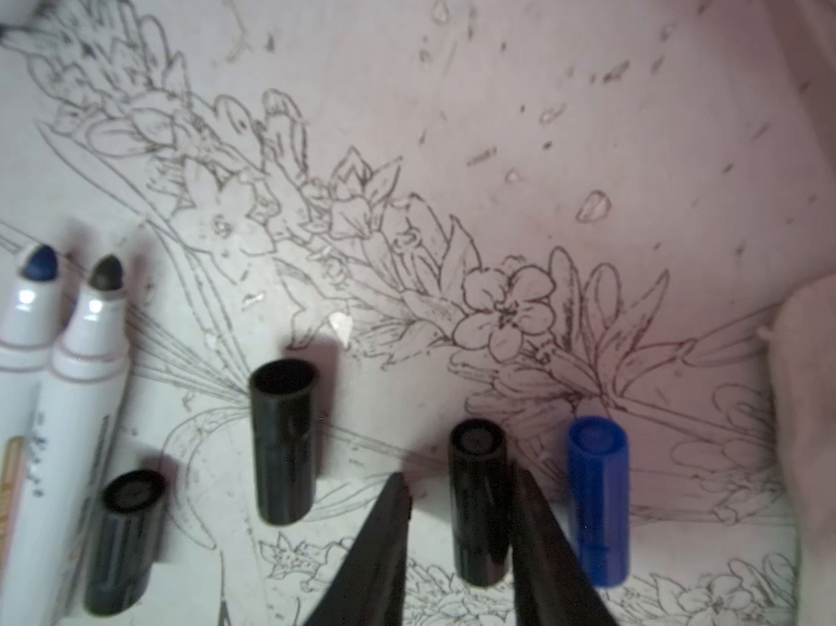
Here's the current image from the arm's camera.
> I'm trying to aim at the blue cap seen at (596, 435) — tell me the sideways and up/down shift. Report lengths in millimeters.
Right: 30 mm, up: 22 mm.
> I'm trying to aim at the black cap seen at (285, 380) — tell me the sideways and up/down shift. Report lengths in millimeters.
Left: 38 mm, up: 32 mm.
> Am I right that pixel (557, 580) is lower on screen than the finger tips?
Yes.
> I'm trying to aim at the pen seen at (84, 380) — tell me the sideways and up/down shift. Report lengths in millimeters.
Left: 78 mm, up: 34 mm.
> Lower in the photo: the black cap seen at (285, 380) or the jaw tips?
The jaw tips.
